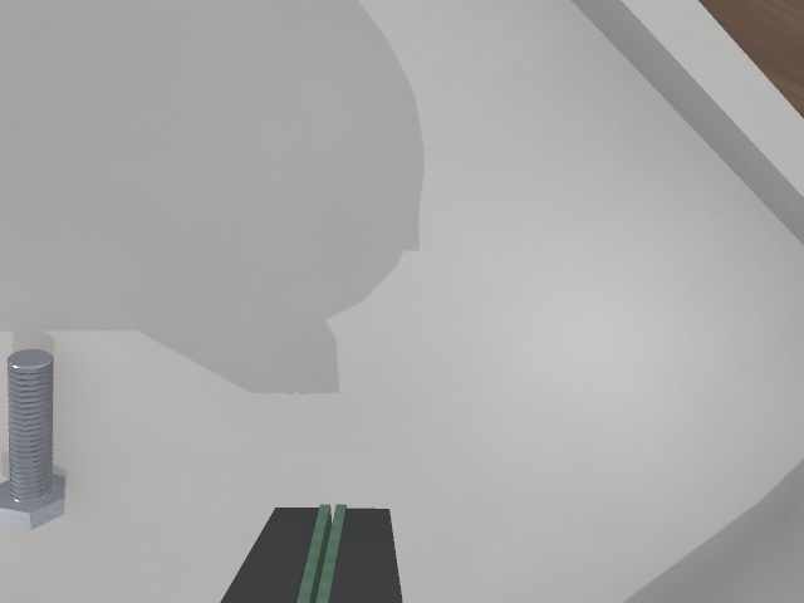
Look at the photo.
Question: how should u move the fingers to reach the tray at pixel x=406, y=294 (side, height, depth)
No need to be exact. Reply in plain English.
Answer: It needs 1 centimetre right, 3 centimetres up and 3 centimetres forward.

Question: How far are you from the bolt at pixel x=30, y=445? Measure from the fingertips. No need to be exact. Reply in plain English.
Answer: 7 centimetres in a straight line.

Question: Along the gripper's axis, how far is the spot at pixel x=711, y=117 ahead of the jaws? No need to be exact. Reply in plain English.
Answer: Close to 2 centimetres.

Question: What planar move lines the claw up with the spot at pixel x=711, y=117, no forward motion? No need to be exact. Reply in plain English.
Answer: Adjust 6 centimetres right and 6 centimetres up.

Question: would 1.4 centimetres of forward travel leave the gripper short of the spot at pixel x=619, y=486
(yes/no)
Answer: Yes.

